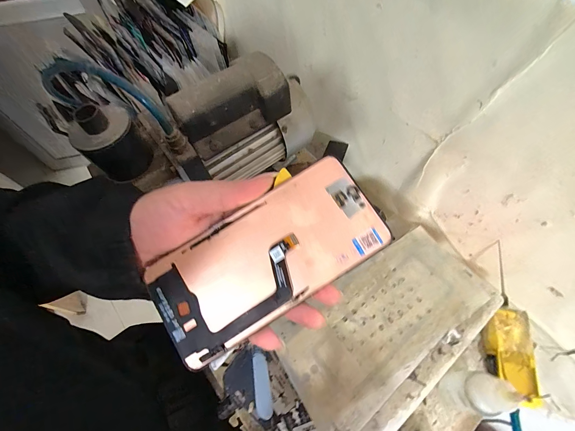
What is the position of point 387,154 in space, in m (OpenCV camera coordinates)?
(0.155, -0.094, 0.437)

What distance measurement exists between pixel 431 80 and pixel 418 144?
8.2 cm

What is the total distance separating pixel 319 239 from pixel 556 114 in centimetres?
23.8

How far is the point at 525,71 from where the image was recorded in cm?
24.2

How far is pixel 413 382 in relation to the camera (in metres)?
0.248

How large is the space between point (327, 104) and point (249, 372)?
0.413 meters

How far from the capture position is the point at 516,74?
0.814 feet

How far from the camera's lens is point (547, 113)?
247mm

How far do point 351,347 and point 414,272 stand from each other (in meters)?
0.083

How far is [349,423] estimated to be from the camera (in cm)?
19.5

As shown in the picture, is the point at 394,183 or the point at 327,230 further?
the point at 394,183

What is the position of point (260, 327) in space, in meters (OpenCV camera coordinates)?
(-0.018, 0.073, 0.184)

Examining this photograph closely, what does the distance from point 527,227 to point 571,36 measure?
196mm

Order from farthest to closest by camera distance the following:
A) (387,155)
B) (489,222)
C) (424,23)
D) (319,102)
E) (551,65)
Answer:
(319,102)
(387,155)
(489,222)
(424,23)
(551,65)

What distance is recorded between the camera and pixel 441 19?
276mm

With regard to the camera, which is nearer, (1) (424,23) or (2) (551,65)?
(2) (551,65)

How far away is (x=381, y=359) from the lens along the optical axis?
8.33 inches

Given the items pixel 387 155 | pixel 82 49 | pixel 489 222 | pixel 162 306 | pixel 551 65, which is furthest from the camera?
pixel 82 49

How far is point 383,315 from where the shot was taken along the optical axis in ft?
0.747

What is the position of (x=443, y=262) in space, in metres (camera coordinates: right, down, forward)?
(0.136, 0.041, 0.246)

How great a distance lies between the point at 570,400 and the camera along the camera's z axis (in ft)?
1.403

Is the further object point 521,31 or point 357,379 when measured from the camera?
point 521,31
